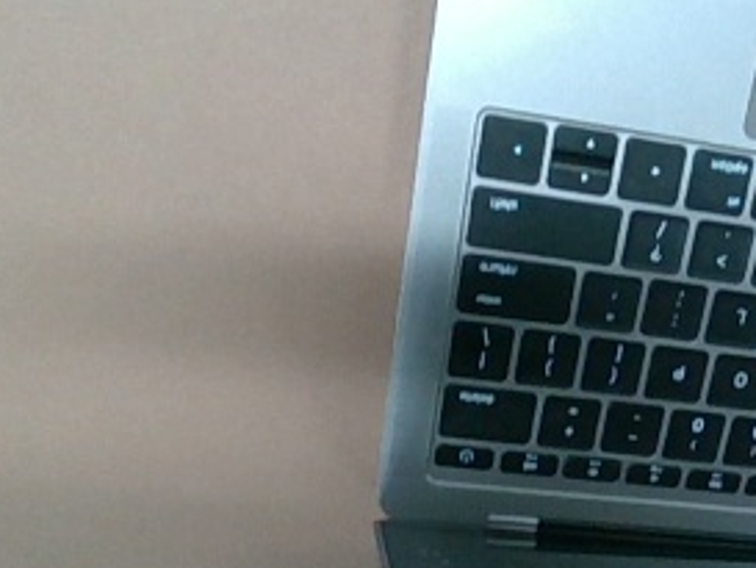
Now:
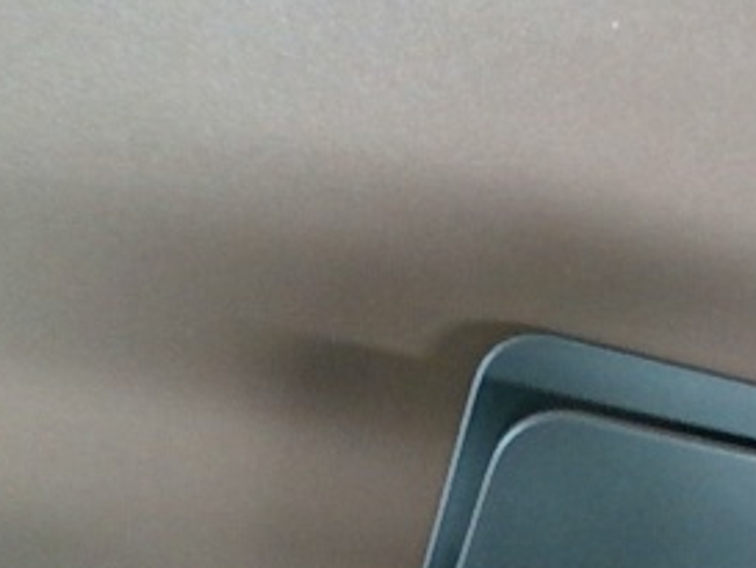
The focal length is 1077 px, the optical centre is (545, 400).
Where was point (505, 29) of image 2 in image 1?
out of view
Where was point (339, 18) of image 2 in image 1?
out of view
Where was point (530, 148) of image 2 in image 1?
out of view
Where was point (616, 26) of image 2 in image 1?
out of view
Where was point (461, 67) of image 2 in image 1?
out of view
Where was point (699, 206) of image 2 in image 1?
out of view
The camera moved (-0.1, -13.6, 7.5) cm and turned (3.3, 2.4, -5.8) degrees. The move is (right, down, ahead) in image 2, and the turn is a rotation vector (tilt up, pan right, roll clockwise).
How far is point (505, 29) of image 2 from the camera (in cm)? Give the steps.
Same point in image 1: out of view, so can't triangulate
Depth by eye ≈ 16.3 cm
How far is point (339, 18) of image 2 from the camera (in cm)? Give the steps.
Same point in image 1: out of view, so can't triangulate
Depth by eye ≈ 15.9 cm
